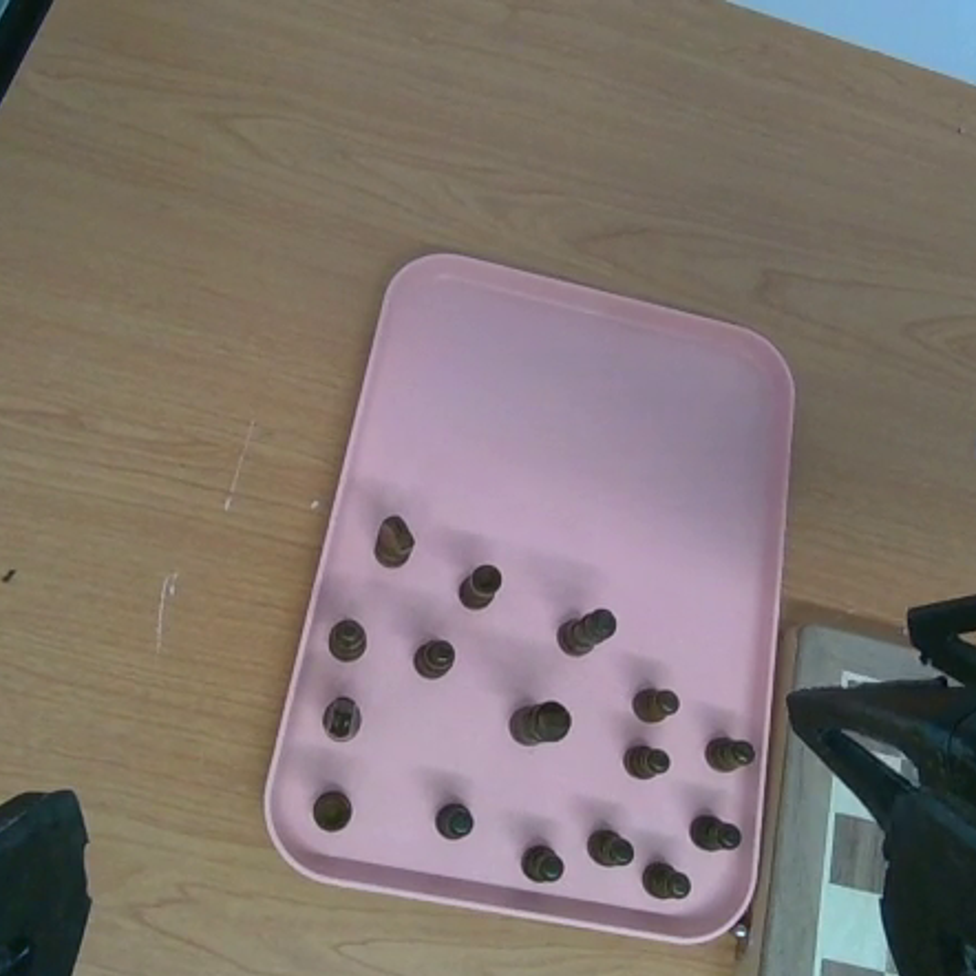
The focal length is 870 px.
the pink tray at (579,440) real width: 22.0 centimeters
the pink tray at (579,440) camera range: 44.0 centimeters
